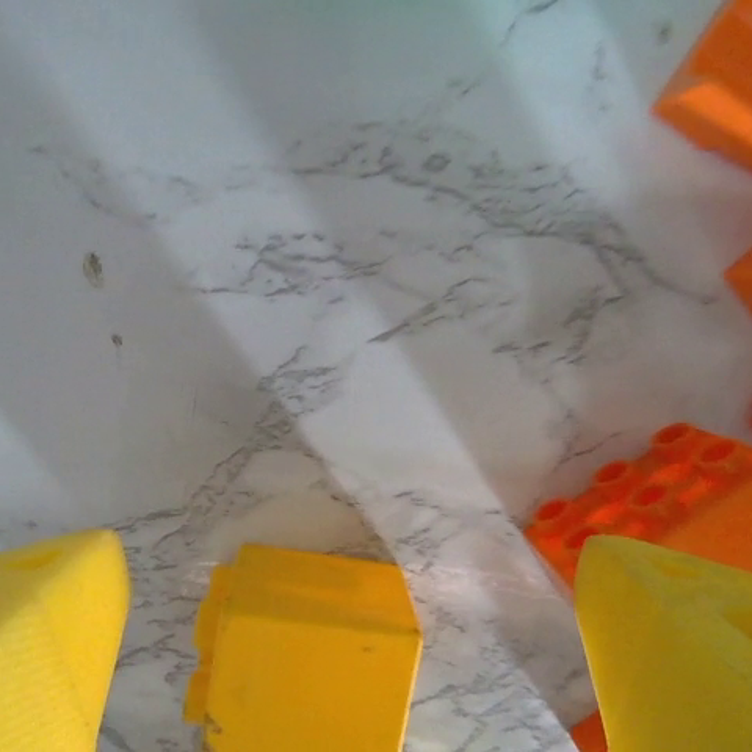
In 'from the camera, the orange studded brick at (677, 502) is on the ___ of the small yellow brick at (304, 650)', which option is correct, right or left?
right

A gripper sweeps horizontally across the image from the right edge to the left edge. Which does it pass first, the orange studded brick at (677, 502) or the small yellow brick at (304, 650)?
the orange studded brick

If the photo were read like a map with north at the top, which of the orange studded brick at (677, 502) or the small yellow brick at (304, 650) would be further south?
the small yellow brick

